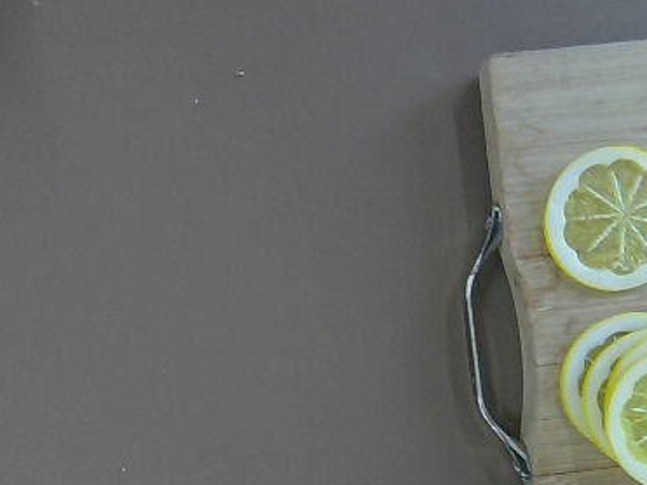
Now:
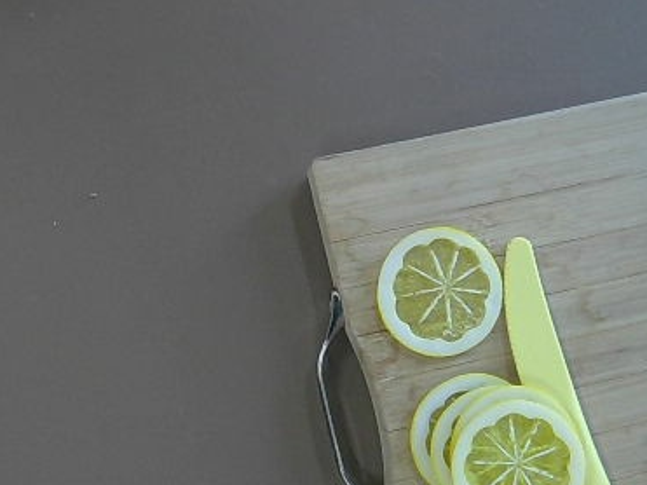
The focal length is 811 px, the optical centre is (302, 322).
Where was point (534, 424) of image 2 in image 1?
out of view
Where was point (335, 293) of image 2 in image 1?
[497, 209]
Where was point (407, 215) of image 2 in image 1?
[588, 129]
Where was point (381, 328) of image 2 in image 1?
[543, 252]
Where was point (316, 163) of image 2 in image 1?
[494, 59]
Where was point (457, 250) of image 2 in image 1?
[641, 174]
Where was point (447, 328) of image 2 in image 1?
[618, 260]
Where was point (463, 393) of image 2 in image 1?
[627, 333]
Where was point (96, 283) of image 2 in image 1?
[236, 170]
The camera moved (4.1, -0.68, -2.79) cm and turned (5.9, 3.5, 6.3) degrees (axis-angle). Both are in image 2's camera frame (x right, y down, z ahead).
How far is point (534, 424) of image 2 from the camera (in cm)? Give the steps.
Same point in image 1: out of view, so can't triangulate
Estimated depth ≈ 35.2 cm
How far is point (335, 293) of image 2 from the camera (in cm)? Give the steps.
Same point in image 1: (497, 209)
Lens distortion: small
Without the rotation = (497, 209) rotated by (-5.9, -3.5, -6.3) degrees = (435, 276)
Parallax in x = 435 - 335 = 100 px
Pixels from centre = 435 - 302 = 133 px
Depth = (focal length * move right - pixels from centre * move ahead) / parallax = (811 * 4.1 - 133 * (-2.79)) / 100 = (3325.1 - (-371.07)) / 100 = 3696.17 / 100 = 37.0 cm
